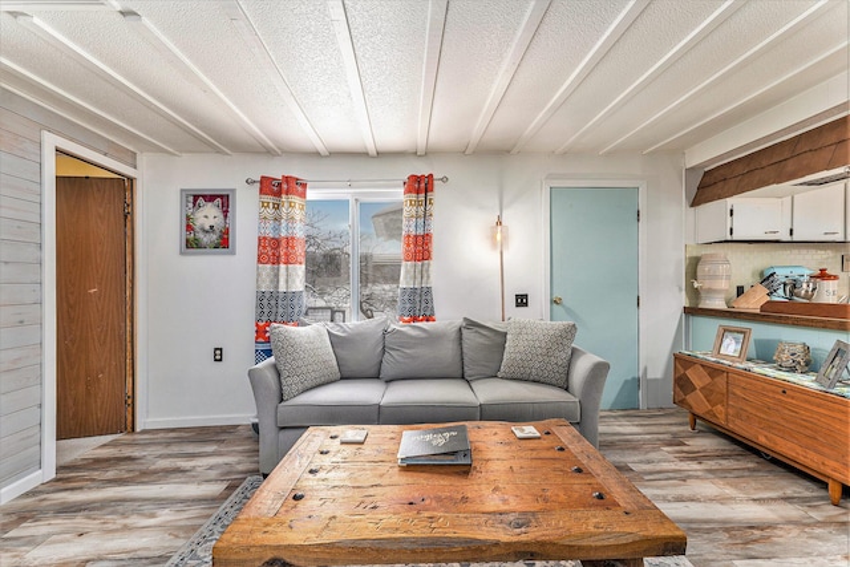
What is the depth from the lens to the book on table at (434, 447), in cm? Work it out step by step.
Opposite edges: (398, 448), (471, 448)
True size across the line of sight ≈ 29.8 cm
Size in pixels = 471 − 398 = 73 px
Focal length ≈ 400 px
Distance from the camera = focal length × true size / size in pixels = 400 × 29.8 / 73 = 163.3 cm
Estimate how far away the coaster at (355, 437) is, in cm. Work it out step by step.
Opposite edges: (339, 437), (367, 437)
True size across the line of sight ≈ 12.9 cm
Size in pixels = 367 − 339 = 28 px
Distance from the camera = focal length × true size / size in pixels = 400 × 12.9 / 28 = 184.3 cm
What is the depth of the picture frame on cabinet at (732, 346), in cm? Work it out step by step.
Opposite edges: (736, 326), (729, 361)
True size across the line of sight ≈ 25.9 cm
Size in pixels = √((736 − 729)² + (361 − 326)²) = 36 px
Distance from the camera = focal length × true size / size in pixels = 400 × 25.9 / 36 = 287.8 cm
